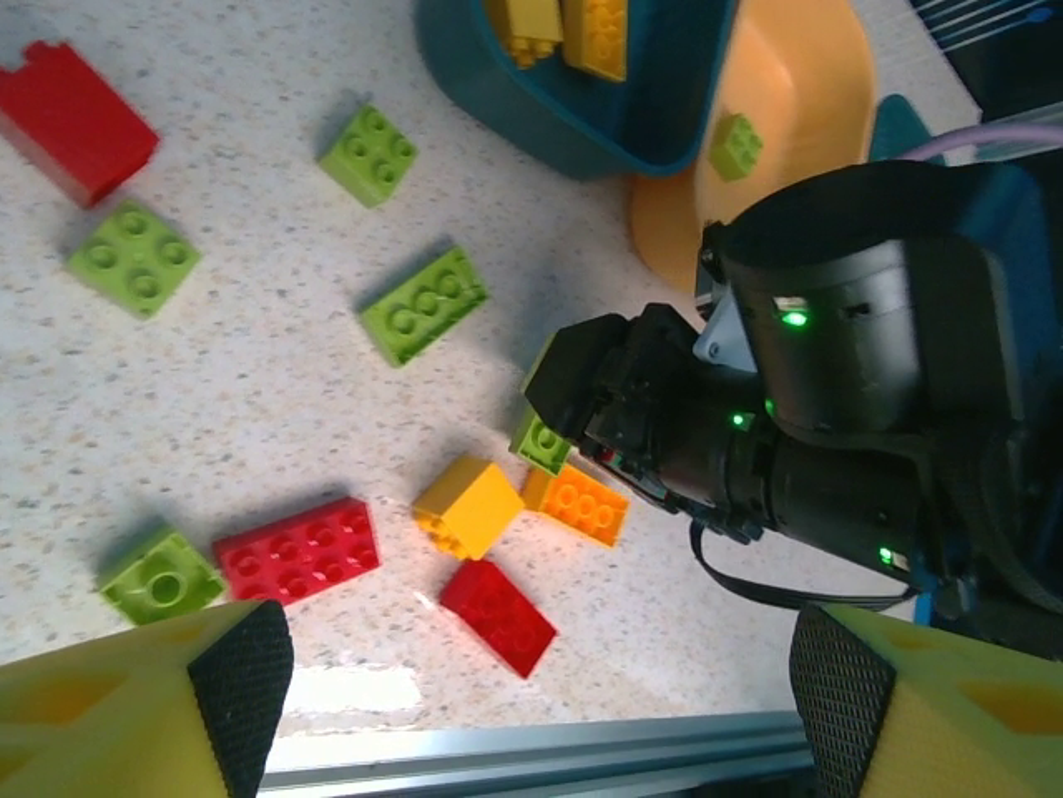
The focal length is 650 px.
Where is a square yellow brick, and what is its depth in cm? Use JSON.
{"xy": [470, 506], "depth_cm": 30.9}
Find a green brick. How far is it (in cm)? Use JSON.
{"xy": [135, 258], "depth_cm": 23.2}
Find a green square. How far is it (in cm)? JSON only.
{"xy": [163, 581], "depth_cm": 24.0}
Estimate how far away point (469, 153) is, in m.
0.340
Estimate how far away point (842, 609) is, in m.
0.085
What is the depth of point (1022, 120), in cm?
77.6
